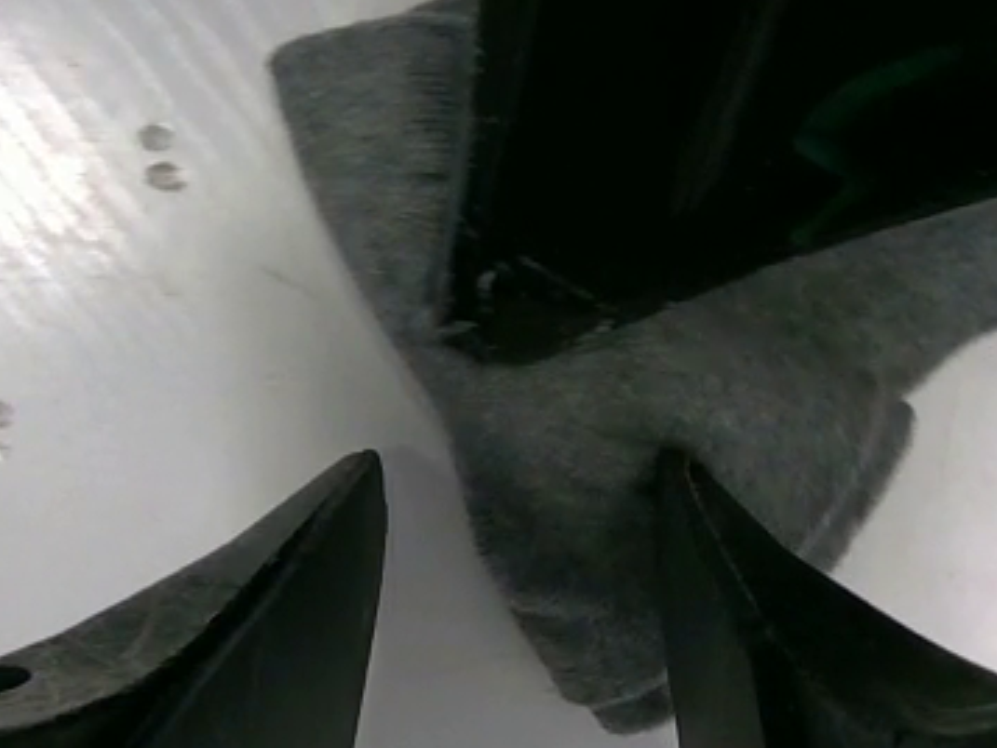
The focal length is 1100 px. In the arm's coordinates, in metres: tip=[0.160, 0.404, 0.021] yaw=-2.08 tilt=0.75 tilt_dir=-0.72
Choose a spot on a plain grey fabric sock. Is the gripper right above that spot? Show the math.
Plain grey fabric sock: pixel (777, 375)
Where the gripper would land: (512, 477)
Offset right in the image ≈ 0.039 m
Offset up in the image ≈ 0.013 m
Image right, in the arm's axes = (cos(yaw), sin(yaw)) = (cos(-2.08), sin(-2.08)) = (-0.487, -0.873)
Image up, in the arm's axes = (-sin(yaw), cos(yaw)) = (0.873, -0.487)
Move = offset right * image right + offset up * image up = 0.039 * (-0.487, -0.873) + 0.013 * (0.873, -0.487) = (-0.008, -0.040) m
New position = tip + move = (0.160, 0.404) + (-0.008, -0.040) = (0.152, 0.364) m
Distance to move = sqrt((-0.008)^2 + (-0.040)^2) = 0.041 m
Lined up (within 0.02 m)? 0.041 >= 0.02, so no
